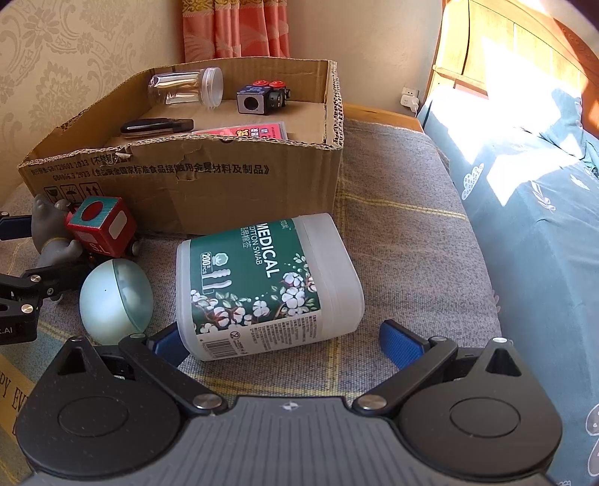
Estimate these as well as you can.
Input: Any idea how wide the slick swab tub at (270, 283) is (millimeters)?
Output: 83 millimeters.
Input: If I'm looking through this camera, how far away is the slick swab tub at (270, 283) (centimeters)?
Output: 12.0 centimeters.
